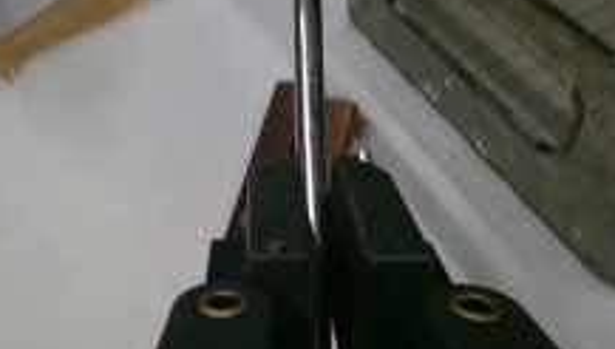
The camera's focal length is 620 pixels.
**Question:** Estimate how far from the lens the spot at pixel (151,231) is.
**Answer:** Roughly 21.5cm.

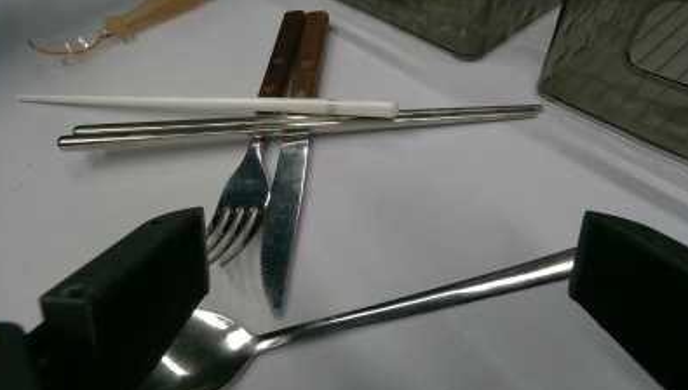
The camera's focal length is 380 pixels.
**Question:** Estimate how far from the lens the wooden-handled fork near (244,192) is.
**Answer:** Roughly 17.5cm.

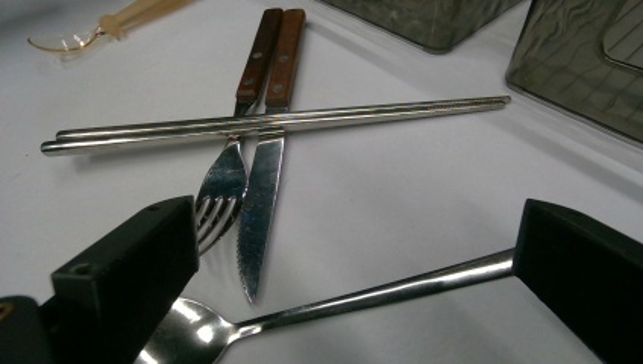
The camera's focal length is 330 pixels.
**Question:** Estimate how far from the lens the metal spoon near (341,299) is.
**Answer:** Roughly 12.2cm.

